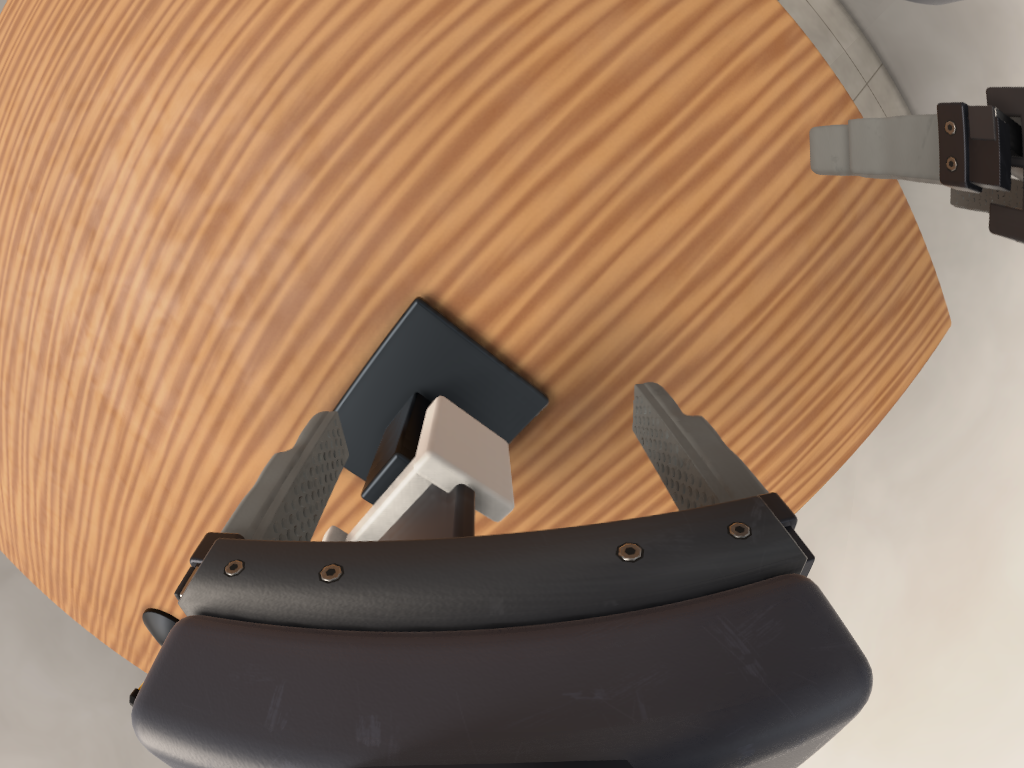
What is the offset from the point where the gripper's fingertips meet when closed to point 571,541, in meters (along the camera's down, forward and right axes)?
(0.013, -0.091, 0.019)

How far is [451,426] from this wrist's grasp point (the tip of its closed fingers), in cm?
5.7

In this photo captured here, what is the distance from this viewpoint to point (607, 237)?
0.306 meters

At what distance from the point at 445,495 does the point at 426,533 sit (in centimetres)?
2.0

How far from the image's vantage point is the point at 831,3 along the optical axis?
0.766 meters

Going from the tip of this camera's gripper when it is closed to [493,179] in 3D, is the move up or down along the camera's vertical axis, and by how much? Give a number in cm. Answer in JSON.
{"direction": "up", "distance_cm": 15.6}

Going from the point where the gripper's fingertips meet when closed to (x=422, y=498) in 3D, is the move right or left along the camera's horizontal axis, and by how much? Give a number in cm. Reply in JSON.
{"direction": "left", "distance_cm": 3.6}

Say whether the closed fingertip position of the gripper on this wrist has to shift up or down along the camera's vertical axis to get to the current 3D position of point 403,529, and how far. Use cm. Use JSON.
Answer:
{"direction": "down", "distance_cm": 5.9}

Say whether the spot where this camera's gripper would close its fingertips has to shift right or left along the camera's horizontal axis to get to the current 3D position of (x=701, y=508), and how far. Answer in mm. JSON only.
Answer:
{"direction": "right", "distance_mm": 45}

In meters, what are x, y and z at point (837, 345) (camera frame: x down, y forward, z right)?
(-0.038, 0.352, 0.319)

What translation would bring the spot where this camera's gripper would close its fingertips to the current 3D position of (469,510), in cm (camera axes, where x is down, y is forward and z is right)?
(3.8, 1.4, -0.8)

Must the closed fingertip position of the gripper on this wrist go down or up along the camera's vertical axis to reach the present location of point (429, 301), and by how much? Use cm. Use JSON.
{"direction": "up", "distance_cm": 7.4}

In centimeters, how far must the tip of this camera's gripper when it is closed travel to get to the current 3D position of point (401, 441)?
11.7

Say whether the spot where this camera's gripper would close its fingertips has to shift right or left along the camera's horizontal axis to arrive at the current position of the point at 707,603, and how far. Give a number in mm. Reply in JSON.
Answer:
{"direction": "right", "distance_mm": 38}

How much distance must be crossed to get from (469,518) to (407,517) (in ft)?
0.196

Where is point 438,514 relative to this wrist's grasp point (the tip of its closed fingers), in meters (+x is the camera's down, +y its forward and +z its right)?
(0.043, 0.022, -0.023)

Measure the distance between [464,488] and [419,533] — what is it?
0.031 metres

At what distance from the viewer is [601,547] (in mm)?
70

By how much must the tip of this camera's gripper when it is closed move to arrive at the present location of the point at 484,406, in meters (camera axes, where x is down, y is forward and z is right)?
(0.003, 0.177, -0.012)

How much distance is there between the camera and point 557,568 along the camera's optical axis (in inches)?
2.61
